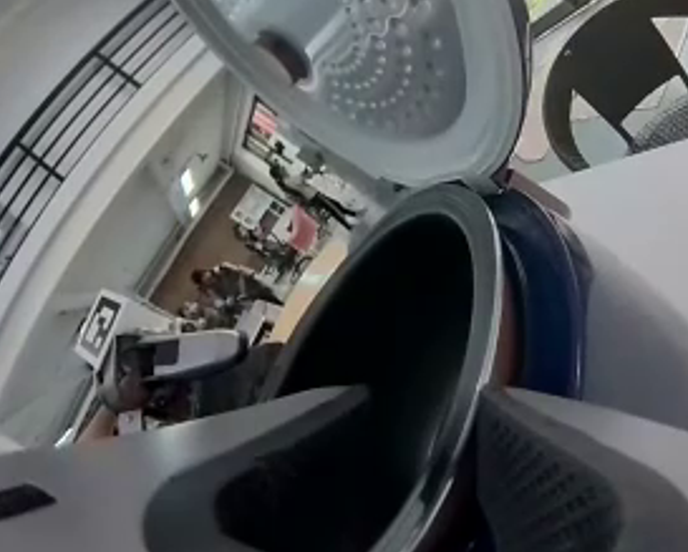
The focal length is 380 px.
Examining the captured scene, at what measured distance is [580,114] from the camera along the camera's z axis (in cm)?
192.4

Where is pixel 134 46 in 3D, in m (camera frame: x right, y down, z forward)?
(-3.039, -2.998, 4.582)

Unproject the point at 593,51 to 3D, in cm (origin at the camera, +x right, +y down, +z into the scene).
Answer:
(66.2, -59.7, 78.0)

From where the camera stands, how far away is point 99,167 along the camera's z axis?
443.4 centimetres

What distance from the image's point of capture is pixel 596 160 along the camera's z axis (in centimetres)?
165.2

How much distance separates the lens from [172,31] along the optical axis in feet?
15.49

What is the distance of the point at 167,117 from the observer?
15.326 ft

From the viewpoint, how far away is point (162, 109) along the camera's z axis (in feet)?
15.21

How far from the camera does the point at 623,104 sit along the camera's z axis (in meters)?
0.81

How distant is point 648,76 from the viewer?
75.8cm

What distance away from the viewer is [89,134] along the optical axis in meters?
4.52

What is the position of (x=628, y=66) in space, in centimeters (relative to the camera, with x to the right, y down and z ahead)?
(77.2, -56.2, 76.7)
